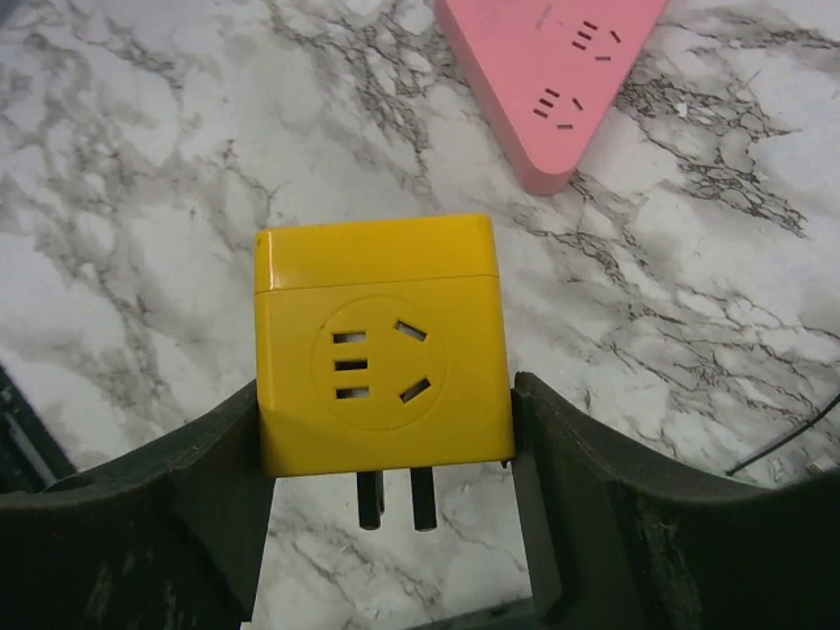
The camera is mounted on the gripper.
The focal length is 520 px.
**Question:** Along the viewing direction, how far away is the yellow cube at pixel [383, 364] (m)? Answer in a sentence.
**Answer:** Relative to the camera, the yellow cube at pixel [383, 364] sits at a depth of 0.117 meters.

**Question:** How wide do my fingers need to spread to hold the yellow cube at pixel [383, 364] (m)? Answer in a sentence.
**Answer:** In reality, the yellow cube at pixel [383, 364] is 0.057 meters wide.

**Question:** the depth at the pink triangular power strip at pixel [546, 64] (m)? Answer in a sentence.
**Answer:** Along the camera's viewing axis, the pink triangular power strip at pixel [546, 64] is 0.264 meters out.

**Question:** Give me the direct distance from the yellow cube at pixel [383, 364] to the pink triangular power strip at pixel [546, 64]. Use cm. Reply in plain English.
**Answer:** Straight-line distance, the yellow cube at pixel [383, 364] to the pink triangular power strip at pixel [546, 64]: 21.6 centimeters.

